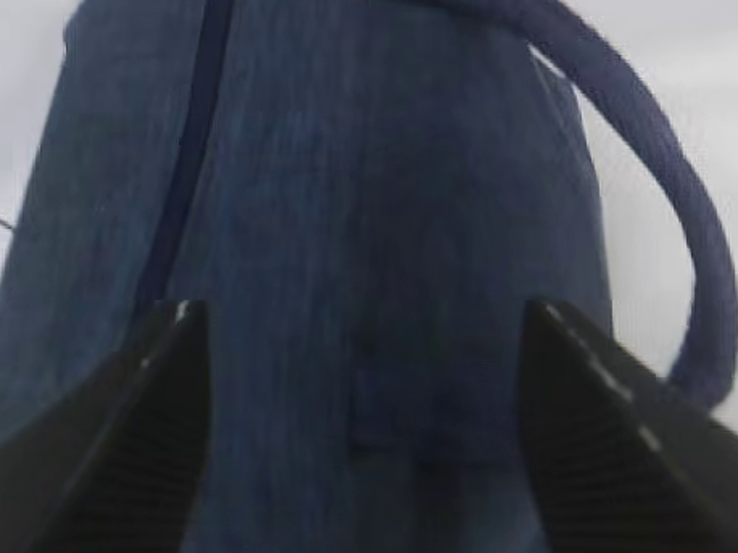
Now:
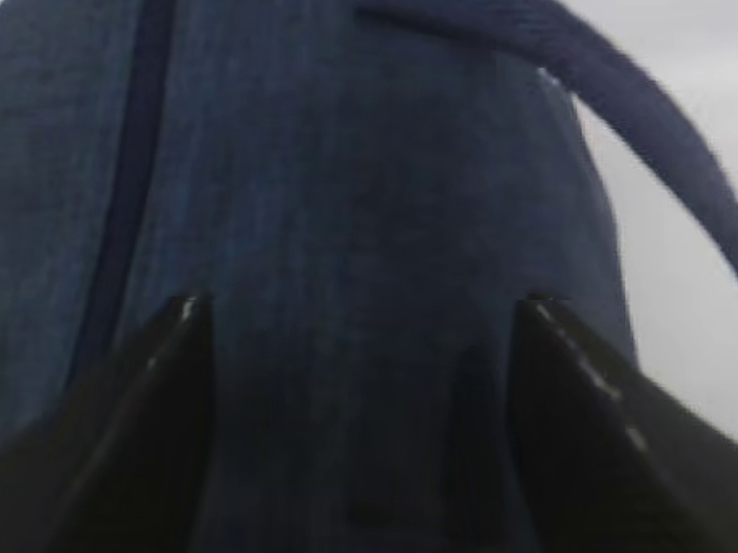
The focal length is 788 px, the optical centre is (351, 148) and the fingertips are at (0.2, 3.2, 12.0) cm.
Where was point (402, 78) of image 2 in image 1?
[410, 47]
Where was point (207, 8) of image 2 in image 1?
out of view
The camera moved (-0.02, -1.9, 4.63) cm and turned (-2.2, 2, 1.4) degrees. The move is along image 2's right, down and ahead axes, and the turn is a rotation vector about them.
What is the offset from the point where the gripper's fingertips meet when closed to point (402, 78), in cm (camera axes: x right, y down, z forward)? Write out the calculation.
Same point in image 1: (410, 47)
Lens distortion: small
Corrected for the turn = (410, 47) rotated by (2.2, -2, -1.4) degrees = (380, 15)
Parallax in y = 15 - 78 = -63 px
Pixels from centre = 15 - 148 = -133 px
Depth = (focal length * move down - pixels from centre * move ahead) / parallax = (788 * (-1.9) - (-133) * 4.63) / (-63) = (-1497.2 - (-615.79)) / (-63) = -881.41 / (-63) = 14.0 cm
Right of the camera = (x - centre x) * depth / focal length = (402 - 351) * 14.0 / 788 = 0.9 cm
Down from the camera = (y - centre y) * depth / focal length = (78 - 148) * 14.0 / 788 = -1.2 cm
From the fingertips = (right, down, depth) - fingertips = (0.9, -1.2, 14.0) - (0.2, 3.2, 12.0) = (0.7, -4.4, 2.0) cm
Would the fingertips close on that exact spot? no
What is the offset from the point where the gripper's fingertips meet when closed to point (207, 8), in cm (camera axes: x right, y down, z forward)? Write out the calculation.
Same point in image 1: out of view, so can't triangulate
Depth by eye ≈ 14.6 cm
Right of the camera = (x - centre x) * depth / focal length = (207 - 351) * 14.6 / 788 = -2.7 cm
Down from the camera = (y - centre y) * depth / focal length = (8 - 148) * 14.6 / 788 = -2.6 cm
From the fingertips = (right, down, depth) - fingertips = (-2.7, -2.6, 14.6) - (0.2, 3.2, 12.0) = (-2.9, -5.8, 2.6) cm
Would the fingertips close on that exact spot? no
